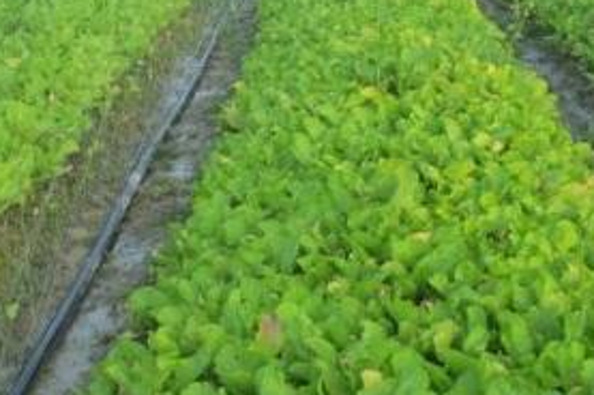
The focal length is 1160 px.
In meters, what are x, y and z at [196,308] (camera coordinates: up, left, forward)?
(-0.38, 0.35, 4.02)

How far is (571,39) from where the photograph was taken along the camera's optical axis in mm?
11504

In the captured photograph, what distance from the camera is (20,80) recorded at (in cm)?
830

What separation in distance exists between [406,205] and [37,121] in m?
3.65

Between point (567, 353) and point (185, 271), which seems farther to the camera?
point (185, 271)

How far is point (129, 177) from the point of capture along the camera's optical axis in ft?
27.9

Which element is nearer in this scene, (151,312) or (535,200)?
(151,312)

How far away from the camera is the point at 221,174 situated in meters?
5.63

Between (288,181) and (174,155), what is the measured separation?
4.16 m

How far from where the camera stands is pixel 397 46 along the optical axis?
8128mm

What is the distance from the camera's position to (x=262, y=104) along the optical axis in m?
7.08

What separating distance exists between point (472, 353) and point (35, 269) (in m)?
4.10

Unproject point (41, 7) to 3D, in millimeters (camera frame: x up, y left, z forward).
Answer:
(1735, 2329, 10570)

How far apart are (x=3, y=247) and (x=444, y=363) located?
4249 millimetres

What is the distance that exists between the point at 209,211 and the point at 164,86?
6.51 m

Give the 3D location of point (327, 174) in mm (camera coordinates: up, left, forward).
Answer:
(102, -135, 5392)

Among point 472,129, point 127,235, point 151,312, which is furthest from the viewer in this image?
point 127,235

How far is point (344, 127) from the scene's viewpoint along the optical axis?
239 inches

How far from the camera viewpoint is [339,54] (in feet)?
26.3

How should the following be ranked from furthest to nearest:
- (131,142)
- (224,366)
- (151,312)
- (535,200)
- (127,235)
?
(131,142), (127,235), (535,200), (151,312), (224,366)

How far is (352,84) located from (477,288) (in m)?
3.15

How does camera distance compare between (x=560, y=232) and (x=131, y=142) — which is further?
(x=131, y=142)

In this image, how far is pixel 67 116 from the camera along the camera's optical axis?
26.3 feet
